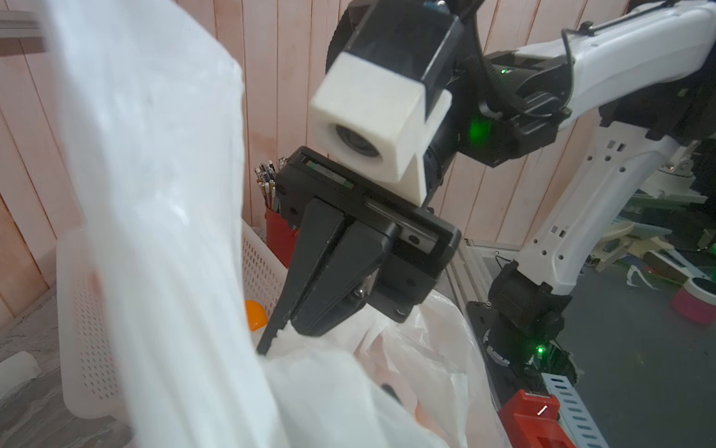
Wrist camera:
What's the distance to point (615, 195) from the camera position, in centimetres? 38.9 cm
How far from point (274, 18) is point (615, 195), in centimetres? 59.0 cm
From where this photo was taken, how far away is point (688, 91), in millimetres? 331 mm
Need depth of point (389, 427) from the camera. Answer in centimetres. 8.1 cm
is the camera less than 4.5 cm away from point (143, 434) no
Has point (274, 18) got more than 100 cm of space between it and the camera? no
